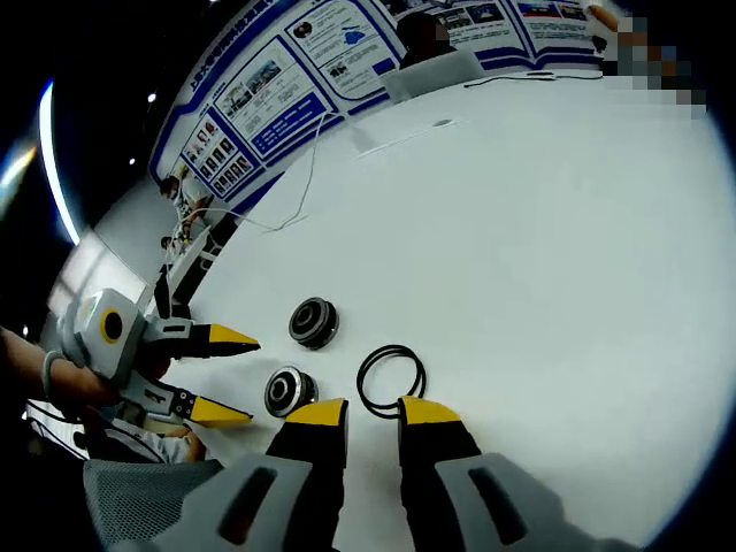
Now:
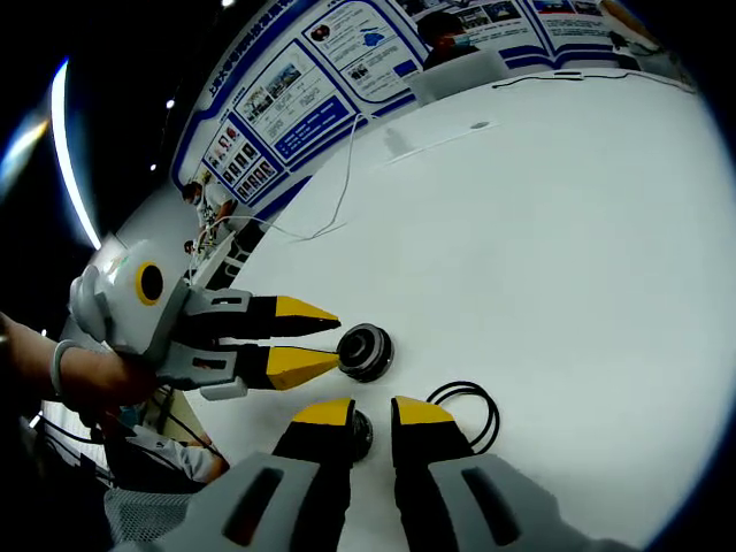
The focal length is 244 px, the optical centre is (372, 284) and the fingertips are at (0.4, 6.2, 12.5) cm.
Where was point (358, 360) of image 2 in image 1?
[304, 328]
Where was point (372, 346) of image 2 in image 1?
[318, 316]
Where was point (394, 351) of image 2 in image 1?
[338, 321]
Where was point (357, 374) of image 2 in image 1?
[304, 341]
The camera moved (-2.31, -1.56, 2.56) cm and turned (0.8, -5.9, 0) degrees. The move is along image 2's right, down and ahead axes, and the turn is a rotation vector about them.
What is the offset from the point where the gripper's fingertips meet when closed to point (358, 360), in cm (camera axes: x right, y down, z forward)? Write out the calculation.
Match in image 1: (304, 328)
Lens distortion: small
With the camera's turn undone = (304, 328) rotated by (-0.8, 5.9, 0) degrees = (330, 330)
Shift in y = 330 - 360 = -30 px
Pixels from centre = 330 - 284 = 46 px
Depth = (focal length * move down - pixels from centre * move ahead) / shift = (244 * (-1.56) - 46 * 2.56) / (-30) = (-380.64 - 117.76) / (-30) = -498.4 / (-30) = 16.6 cm
Right of the camera: about -1.0 cm
Down from the camera: about 5.4 cm
Offset = (right, down, depth) - fingertips = (-1.0, 5.4, 16.6) - (0.4, 6.2, 12.5) = (-1.4, -0.8, 4.1) cm
Would the fingertips close on that exact spot? no
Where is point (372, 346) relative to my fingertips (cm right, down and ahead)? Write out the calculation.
Match in image 1: (318, 316)
Lens distortion: small
With the camera's turn undone = (318, 316) rotated by (-0.8, 5.9, 0) degrees = (344, 319)
Shift in x = 344 - 372 = -28 px
Pixels from centre = 344 - 372 = -28 px
Depth = (focal length * move right - pixels from centre * move ahead) / shift = (244 * (-2.31) - (-28) * 2.56) / (-28) = (-563.64 - (-71.68)) / (-28) = -491.96 / (-28) = 17.6 cm
Right of the camera = (x - centre x) * depth / focal length = (372 - 372) * 17.6 / 244 = 0.0 cm
Down from the camera = (y - centre y) * depth / focal length = (346 - 284) * 17.6 / 244 = 4.5 cm
Offset = (right, down, depth) - fingertips = (0.0, 4.5, 17.6) - (0.4, 6.2, 12.5) = (-0.4, -1.7, 5.1) cm
Would the fingertips close on that exact spot? no
